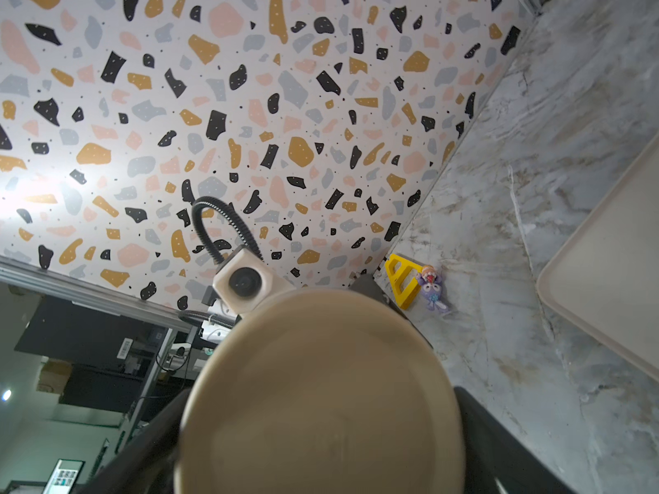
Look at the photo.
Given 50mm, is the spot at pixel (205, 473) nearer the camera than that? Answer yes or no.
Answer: No
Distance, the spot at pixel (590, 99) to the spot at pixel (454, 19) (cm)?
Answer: Best guess: 33.5cm.
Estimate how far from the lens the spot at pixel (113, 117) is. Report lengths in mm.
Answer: Close to 526mm.
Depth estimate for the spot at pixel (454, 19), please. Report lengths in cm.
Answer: Estimated at 61.1cm.
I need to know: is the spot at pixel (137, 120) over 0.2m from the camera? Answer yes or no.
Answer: Yes
